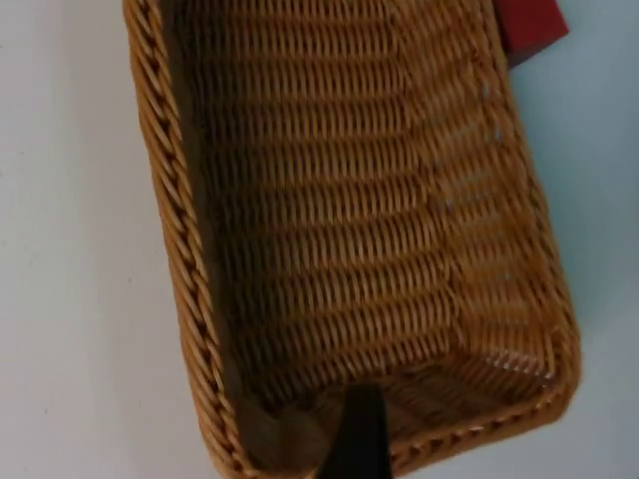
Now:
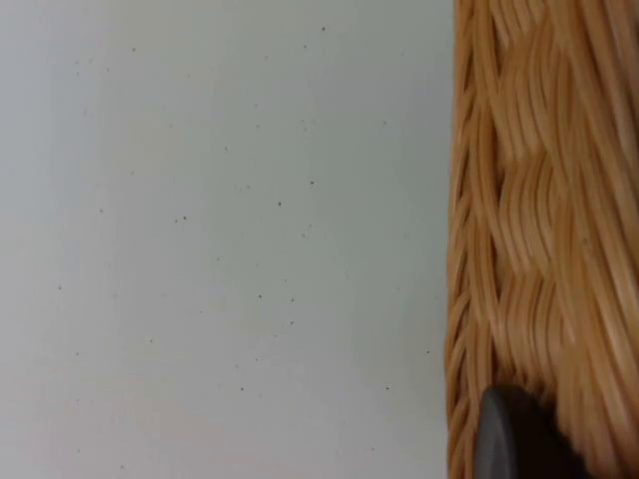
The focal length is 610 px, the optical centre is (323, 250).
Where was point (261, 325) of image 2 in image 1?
[19, 253]
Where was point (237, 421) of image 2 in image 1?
[21, 321]
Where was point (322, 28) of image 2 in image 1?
[5, 38]
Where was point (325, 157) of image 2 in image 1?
[35, 125]
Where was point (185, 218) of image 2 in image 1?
out of view
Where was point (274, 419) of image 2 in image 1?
[50, 313]
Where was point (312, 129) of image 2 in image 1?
[18, 109]
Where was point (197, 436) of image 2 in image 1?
out of view
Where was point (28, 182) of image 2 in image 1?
out of view
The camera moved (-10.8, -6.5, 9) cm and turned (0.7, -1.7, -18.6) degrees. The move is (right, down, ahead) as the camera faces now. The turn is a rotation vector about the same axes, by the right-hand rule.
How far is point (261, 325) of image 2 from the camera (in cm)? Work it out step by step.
Match in image 1: (19, 253)
Lens distortion: small
Corrected for the turn = (19, 253) rotated by (-0.7, 1.7, 18.6) degrees = (55, 167)
Shift in x = 55 − 261 = -206 px
Pixels from centre = 55 − 323 = -268 px
Depth = (focal length × move right − pixels from centre × move ahead) ÷ shift = (610 × (-10.8) − (-268) × 9) ÷ (-206) = (-6588 − (-2412)) ÷ (-206) = -4176 ÷ (-206) = 20.3 cm
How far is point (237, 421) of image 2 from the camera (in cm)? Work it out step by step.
Match in image 1: (21, 321)
Lens distortion: small
Corrected for the turn = (21, 321) rotated by (-0.7, 1.7, 18.6) degrees = (35, 232)
Shift in x = 35 − 237 = -202 px
Pixels from centre = 35 − 323 = -288 px
Depth = (focal length × move right − pixels from centre × move ahead) ÷ shift = (610 × (-10.8) − (-288) × 9) ÷ (-202) = (-6588 − (-2592)) ÷ (-202) = -3996 ÷ (-202) = 19.8 cm
